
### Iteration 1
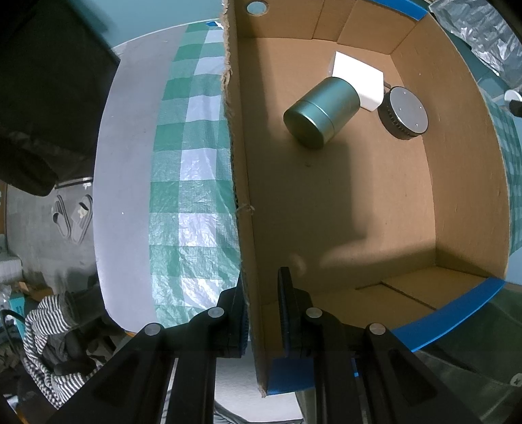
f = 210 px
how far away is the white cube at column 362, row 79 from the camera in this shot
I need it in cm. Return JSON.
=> {"result_cm": 16.0}
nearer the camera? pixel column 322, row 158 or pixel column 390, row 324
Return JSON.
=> {"result": "pixel column 390, row 324"}
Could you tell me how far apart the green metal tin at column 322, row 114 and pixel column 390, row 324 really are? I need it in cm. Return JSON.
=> {"result_cm": 15.6}

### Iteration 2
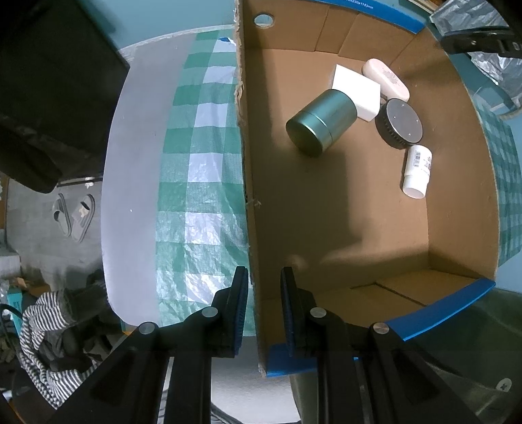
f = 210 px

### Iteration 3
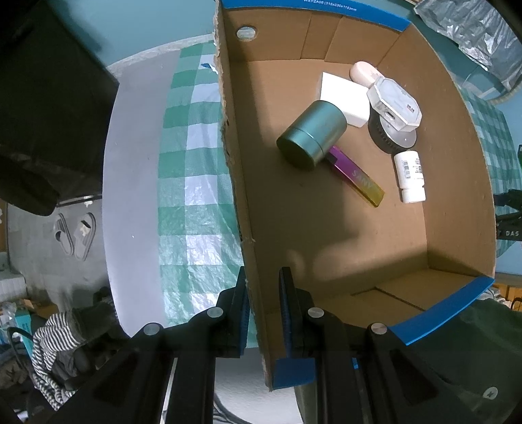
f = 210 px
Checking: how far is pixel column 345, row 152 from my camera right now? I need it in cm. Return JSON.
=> {"result_cm": 20.8}
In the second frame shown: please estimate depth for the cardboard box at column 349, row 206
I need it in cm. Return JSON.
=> {"result_cm": 19.8}
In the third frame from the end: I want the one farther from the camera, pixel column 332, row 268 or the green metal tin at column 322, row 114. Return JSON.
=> {"result": "pixel column 332, row 268"}
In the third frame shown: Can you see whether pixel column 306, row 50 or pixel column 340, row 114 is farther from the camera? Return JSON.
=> {"result": "pixel column 306, row 50"}
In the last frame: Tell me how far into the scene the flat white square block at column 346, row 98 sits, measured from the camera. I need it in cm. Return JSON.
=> {"result_cm": 18.5}
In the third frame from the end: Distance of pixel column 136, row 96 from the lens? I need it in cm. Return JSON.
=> {"result_cm": 18.2}
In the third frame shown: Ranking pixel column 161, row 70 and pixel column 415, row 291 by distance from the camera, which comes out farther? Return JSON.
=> {"result": "pixel column 161, row 70"}
